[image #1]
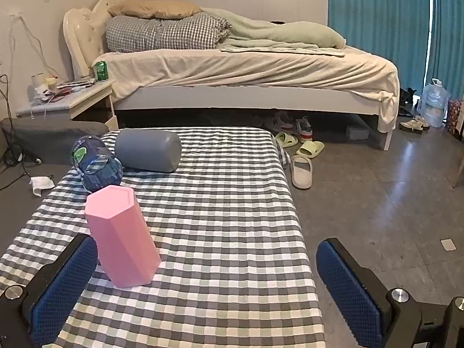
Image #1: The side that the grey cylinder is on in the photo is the left.
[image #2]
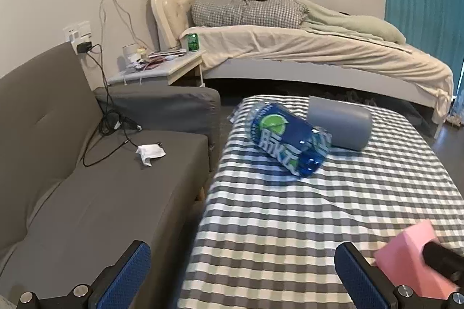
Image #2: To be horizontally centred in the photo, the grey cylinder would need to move left.
